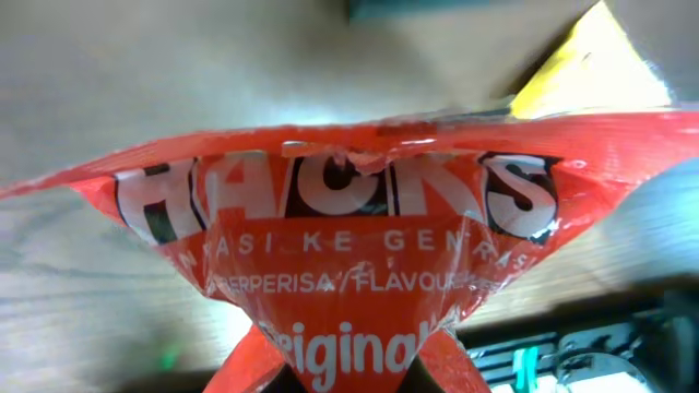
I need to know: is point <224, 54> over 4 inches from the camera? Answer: Yes.
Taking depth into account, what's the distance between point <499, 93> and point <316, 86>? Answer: The vector from point <499, 93> to point <316, 86> has a length of 5.5 inches.
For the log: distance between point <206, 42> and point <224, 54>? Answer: The distance from point <206, 42> to point <224, 54> is 0.5 inches.
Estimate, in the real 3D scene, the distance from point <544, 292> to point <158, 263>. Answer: Going straight from point <544, 292> to point <158, 263> covers 14.0 inches.
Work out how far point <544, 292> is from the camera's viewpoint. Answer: The camera is separated from point <544, 292> by 13.7 inches.
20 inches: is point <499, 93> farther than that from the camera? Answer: No.
